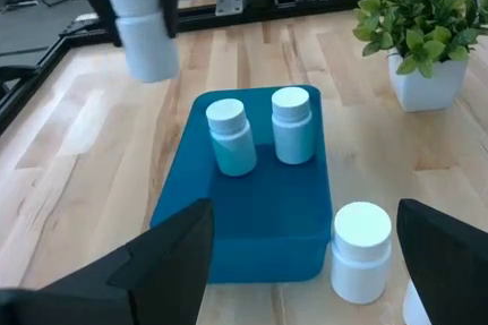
> If the arm jogs its gripper a bit to the left in the camera image, does that move it away from or toward the bottle at <231, 135>?
toward
> If this photo were flipped vertically, would the bottle at <231, 135> appear on the left or right side of the gripper?
left
